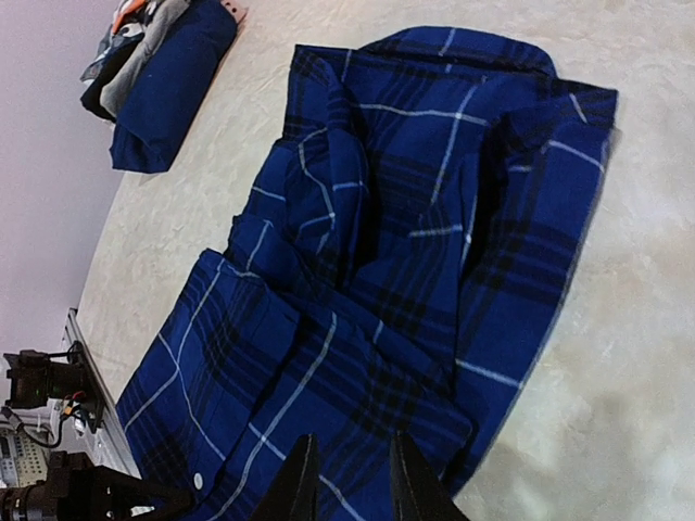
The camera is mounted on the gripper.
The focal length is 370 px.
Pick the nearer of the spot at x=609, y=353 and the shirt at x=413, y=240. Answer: Closer: the spot at x=609, y=353
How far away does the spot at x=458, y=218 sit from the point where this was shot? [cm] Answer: I'd say 19.4 cm.
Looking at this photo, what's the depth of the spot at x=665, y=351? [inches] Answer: Roughly 5.4 in.
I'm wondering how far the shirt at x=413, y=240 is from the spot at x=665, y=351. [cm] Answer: That's roughly 16.0 cm.
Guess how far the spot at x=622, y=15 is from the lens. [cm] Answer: Estimated at 18.3 cm.
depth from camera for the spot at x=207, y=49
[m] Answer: 0.460 m or so.
